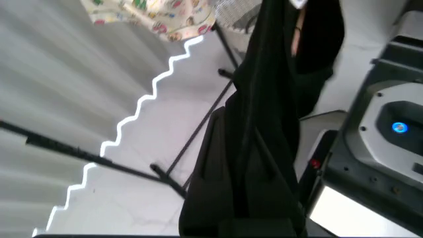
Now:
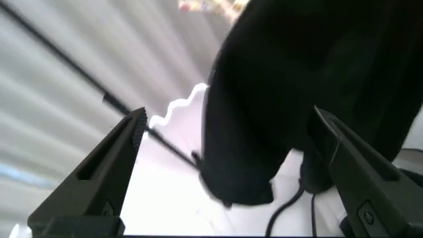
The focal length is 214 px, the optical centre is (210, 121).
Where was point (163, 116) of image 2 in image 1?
[114, 139]
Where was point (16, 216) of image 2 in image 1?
out of view
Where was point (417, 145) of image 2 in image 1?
[340, 106]
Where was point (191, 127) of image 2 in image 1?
[145, 141]
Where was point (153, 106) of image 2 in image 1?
[99, 133]
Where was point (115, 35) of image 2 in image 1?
[31, 66]
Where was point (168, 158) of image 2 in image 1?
[129, 179]
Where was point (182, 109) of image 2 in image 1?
[131, 125]
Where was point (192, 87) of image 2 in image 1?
[137, 101]
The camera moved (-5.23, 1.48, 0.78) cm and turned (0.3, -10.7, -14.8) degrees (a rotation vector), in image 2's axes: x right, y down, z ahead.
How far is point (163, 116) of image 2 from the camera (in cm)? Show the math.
In image 1: (114, 139)
Lens distortion: small
Without the rotation = (114, 139) rotated by (-0.3, 10.7, 14.8) degrees = (157, 120)
Disparity in x = 157 - 163 = -6 px, too small to triangulate
Depth ≈ 153.3 cm
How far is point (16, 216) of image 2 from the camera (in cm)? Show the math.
In image 1: out of view, so can't triangulate
Depth ≈ 141.5 cm
